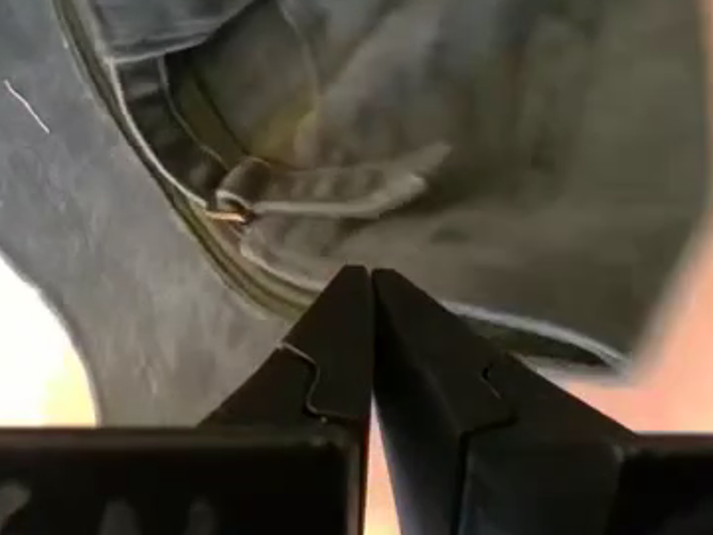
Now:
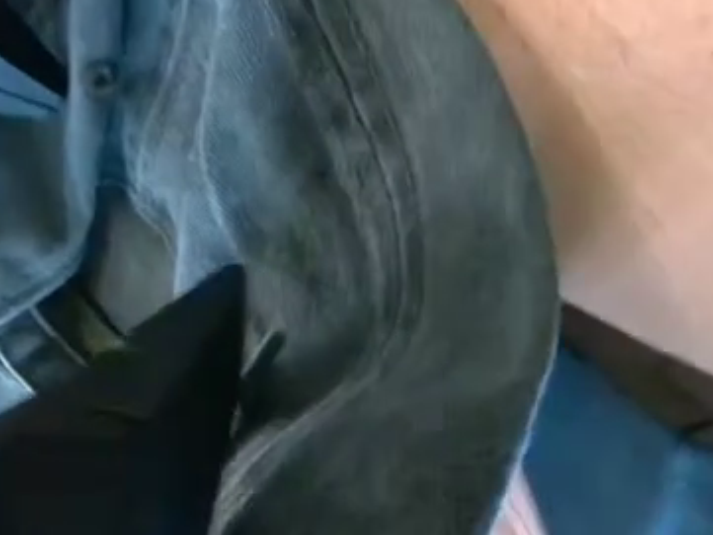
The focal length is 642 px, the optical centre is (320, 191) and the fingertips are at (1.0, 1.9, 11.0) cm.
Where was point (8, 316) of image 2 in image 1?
[139, 57]
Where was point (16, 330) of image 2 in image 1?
[139, 71]
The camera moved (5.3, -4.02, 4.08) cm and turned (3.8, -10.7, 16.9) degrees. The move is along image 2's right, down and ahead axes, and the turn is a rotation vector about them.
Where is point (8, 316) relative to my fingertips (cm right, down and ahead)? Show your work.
Match in image 1: (139, 57)
Lens distortion: small
Corrected for the turn = (139, 57) rotated by (-3.8, 10.7, -16.9) degrees = (240, 143)
Disparity in x = 240 - 8 = 232 px
Pixels from centre = 240 - 320 = -80 px
Depth = (focal length * move right - pixels from centre * move ahead) / disparity = (642 * 5.3 - (-80) * 4.08) / 232 = (3402.6 - (-326.4)) / 232 = 3729 / 232 = 16.1 cm
Right of the camera = (x - centre x) * depth / focal length = (8 - 320) * 16.1 / 642 = -7.8 cm
Down from the camera = (y - centre y) * depth / focal length = (316 - 191) * 16.1 / 642 = 3.1 cm
Offset = (right, down, depth) - fingertips = (-7.8, 3.1, 16.1) - (1.0, 1.9, 11.0) = (-8.8, 1.2, 5.1) cm
Is that point where the fingertips would close? no
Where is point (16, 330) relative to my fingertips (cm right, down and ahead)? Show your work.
Match in image 1: (139, 71)
Lens distortion: small
Corrected for the turn = (139, 71) rotated by (-3.8, 10.7, -16.9) degrees = (243, 156)
Disparity in x = 243 - 16 = 227 px
Pixels from centre = 243 - 320 = -77 px
Depth = (focal length * move right - pixels from centre * move ahead) / disparity = (642 * 5.3 - (-77) * 4.08) / 227 = (3402.6 - (-314.16)) / 227 = 3716.76 / 227 = 16.4 cm
Right of the camera = (x - centre x) * depth / focal length = (16 - 320) * 16.4 / 642 = -7.8 cm
Down from the camera = (y - centre y) * depth / focal length = (330 - 191) * 16.4 / 642 = 3.6 cm
Offset = (right, down, depth) - fingertips = (-7.8, 3.6, 16.4) - (1.0, 1.9, 11.0) = (-8.8, 1.7, 5.4) cm
Is that point where the fingertips would close? no
